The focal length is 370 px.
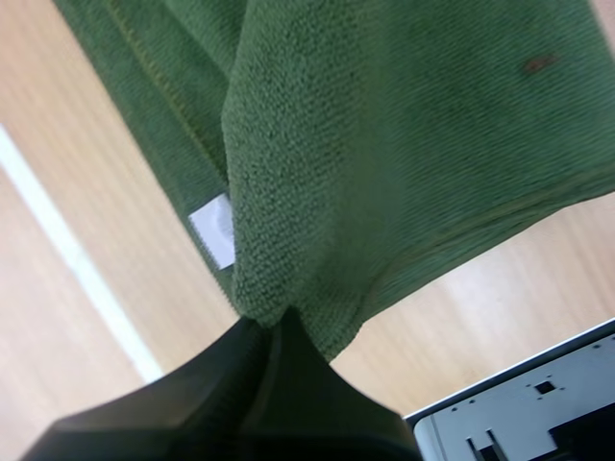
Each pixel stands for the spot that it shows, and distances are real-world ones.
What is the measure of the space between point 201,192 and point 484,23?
0.486 feet

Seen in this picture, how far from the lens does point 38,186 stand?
195 millimetres

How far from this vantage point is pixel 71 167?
192mm

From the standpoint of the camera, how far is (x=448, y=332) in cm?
19.0

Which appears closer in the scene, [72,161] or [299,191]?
[299,191]

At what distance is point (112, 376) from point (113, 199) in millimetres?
100

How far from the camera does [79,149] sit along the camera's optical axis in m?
0.19

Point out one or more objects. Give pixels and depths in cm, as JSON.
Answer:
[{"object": "towel", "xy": [404, 145], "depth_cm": 16.4}, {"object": "small white label", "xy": [216, 230], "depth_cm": 18.8}]

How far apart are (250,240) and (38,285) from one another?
16.1 centimetres

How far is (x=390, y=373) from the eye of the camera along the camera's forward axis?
0.641ft

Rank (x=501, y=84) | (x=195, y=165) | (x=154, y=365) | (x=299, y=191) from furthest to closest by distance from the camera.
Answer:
(x=154, y=365) → (x=195, y=165) → (x=501, y=84) → (x=299, y=191)

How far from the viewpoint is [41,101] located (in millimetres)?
188

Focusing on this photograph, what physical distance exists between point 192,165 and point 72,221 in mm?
76

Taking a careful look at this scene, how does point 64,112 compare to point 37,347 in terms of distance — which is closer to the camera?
point 64,112

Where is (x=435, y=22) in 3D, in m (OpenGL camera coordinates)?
(0.052, 0.088, -0.158)

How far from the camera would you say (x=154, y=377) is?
206 mm

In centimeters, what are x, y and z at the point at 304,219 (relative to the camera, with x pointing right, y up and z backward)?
(-0.3, 0.3, -11.5)

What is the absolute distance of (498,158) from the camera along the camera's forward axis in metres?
0.17
